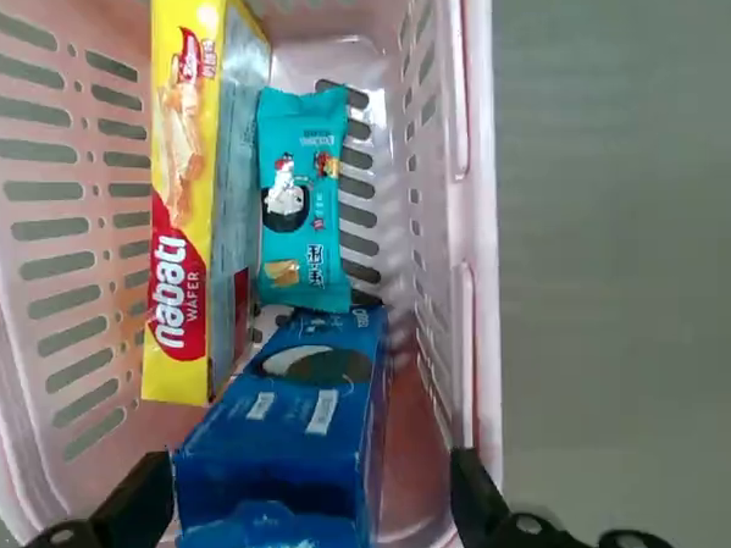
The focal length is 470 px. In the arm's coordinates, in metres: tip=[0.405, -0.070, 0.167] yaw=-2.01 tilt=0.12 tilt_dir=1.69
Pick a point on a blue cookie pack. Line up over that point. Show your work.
Blue cookie pack: at (298, 446)
Spot straight below the gripper: (316, 453)
Gap right in the image ≈ -0.004 m
Gap up in the image ≈ 0.007 m
Image right, in the arm's axes = (cos(yaw), sin(yaw)) = (cos(-2.01), sin(-2.01)) = (-0.425, -0.905)
Image up, in the arm's axes = (-sin(yaw), cos(yaw)) = (0.905, -0.425)
Move = gap right · image right + gap up · image up = -0.004 · (-0.425, -0.905) + 0.007 · (0.905, -0.425) = (0.008, 0.001) m
Target = tip + move = (0.405, -0.070) + (0.008, 0.001) = (0.413, -0.069) m
Length of the move = √(0.008² + 0.001²) = 0.008 m
Lined up before moving (within 0.02 m)? 0.008 < 0.02, so yes
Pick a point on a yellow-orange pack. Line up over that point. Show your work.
Yellow-orange pack: at (192, 200)
Spot straight below the gripper: (316, 453)
Gap right in the image ≈ -0.065 m
Gap up in the image ≈ 0.083 m
Image right, in the arm's axes = (cos(yaw), sin(yaw)) = (cos(-2.01), sin(-2.01)) = (-0.425, -0.905)
Image up, in the arm's axes = (-sin(yaw), cos(yaw)) = (0.905, -0.425)
Move = gap right · image right + gap up · image up = -0.065 · (-0.425, -0.905) + 0.083 · (0.905, -0.425) = (0.103, 0.024) m
Target = tip + move = (0.405, -0.070) + (0.103, 0.024) = (0.508, -0.046) m
Length of the move = √(0.103² + 0.024²) = 0.106 m
Lined up before moving (within 0.02 m)? 0.106 ≥ 0.02, so no
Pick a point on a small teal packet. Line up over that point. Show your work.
Small teal packet: at (302, 200)
Spot straight below the gripper: (316, 453)
Gap right in the image ≈ -0.026 m
Gap up in the image ≈ 0.083 m
Image right, in the arm's axes = (cos(yaw), sin(yaw)) = (cos(-2.01), sin(-2.01)) = (-0.425, -0.905)
Image up, in the arm's axes = (-sin(yaw), cos(yaw)) = (0.905, -0.425)
Move = gap right · image right + gap up · image up = -0.026 · (-0.425, -0.905) + 0.083 · (0.905, -0.425) = (0.086, -0.012) m
Target = tip + move = (0.405, -0.070) + (0.086, -0.012) = (0.491, -0.082) m
Length of the move = √(0.086² + (-0.012)²) = 0.087 m
Lined up before moving (within 0.02 m)? 0.087 ≥ 0.02, so no
